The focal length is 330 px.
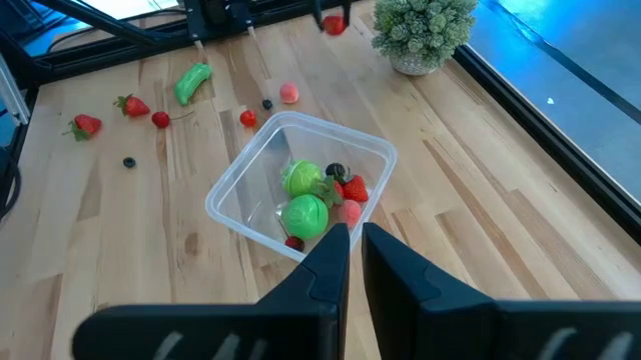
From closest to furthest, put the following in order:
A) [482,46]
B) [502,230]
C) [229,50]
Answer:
[502,230] < [229,50] < [482,46]

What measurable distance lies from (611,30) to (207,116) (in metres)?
2.489

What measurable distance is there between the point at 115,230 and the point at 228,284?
0.589 feet

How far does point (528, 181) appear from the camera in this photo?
0.410 metres

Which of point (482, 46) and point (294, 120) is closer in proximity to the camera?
point (294, 120)

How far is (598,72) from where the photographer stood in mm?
1730

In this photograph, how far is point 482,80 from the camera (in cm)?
52.2

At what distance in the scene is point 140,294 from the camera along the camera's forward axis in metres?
0.368

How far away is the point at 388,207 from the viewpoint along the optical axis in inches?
15.99

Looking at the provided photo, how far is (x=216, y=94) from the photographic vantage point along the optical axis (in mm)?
563

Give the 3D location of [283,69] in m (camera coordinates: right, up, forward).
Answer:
(-0.073, 0.204, 0.590)

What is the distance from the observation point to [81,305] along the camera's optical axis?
36.5 centimetres

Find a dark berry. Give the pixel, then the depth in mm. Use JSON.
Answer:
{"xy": [335, 171], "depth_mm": 401}

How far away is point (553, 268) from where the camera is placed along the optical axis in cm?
34.5

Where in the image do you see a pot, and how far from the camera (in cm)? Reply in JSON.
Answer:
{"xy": [413, 67], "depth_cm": 51.9}

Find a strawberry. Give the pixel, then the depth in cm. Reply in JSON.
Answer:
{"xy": [355, 188], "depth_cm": 39.6}

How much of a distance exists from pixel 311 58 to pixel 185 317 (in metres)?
0.618

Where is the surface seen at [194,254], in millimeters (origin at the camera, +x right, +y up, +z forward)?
(-156, -89, 392)

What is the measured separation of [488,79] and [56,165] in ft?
2.262

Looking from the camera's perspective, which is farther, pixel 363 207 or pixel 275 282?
pixel 363 207
